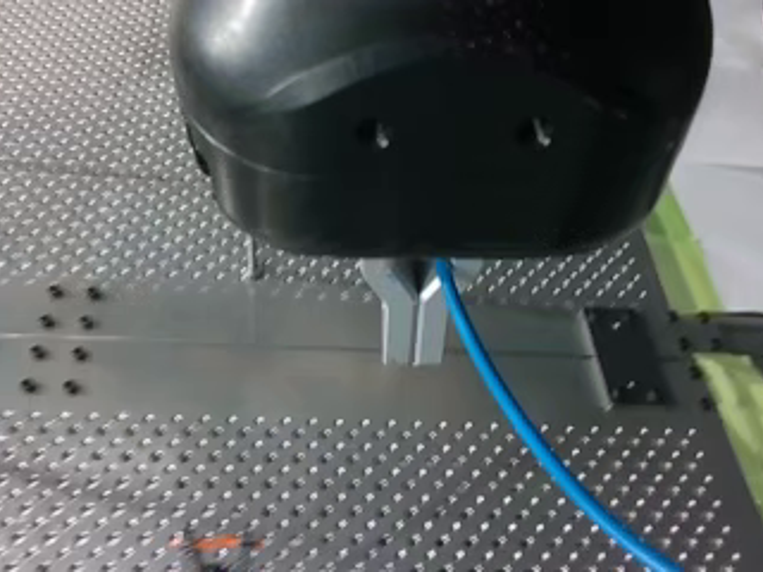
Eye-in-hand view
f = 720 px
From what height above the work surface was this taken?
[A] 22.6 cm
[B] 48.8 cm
B
